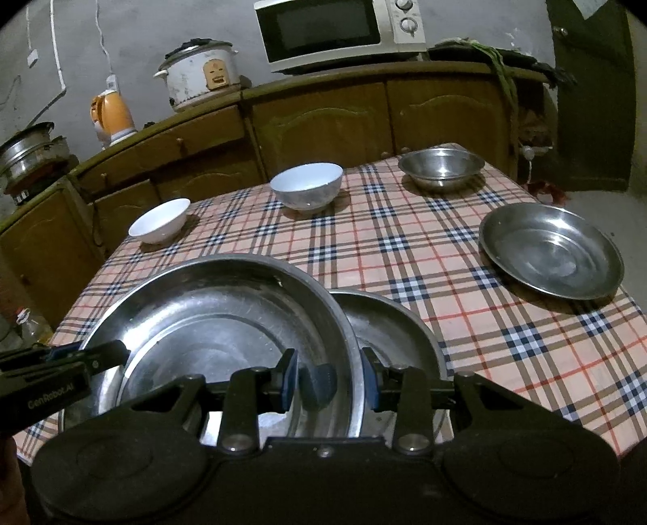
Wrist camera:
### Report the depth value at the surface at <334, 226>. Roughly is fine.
About 19 in

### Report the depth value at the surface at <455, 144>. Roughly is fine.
About 29 in

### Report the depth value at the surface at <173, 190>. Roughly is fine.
About 35 in

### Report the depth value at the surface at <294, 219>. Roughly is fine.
About 21 in

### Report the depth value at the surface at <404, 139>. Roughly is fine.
About 30 in

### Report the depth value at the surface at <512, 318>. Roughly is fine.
About 11 in

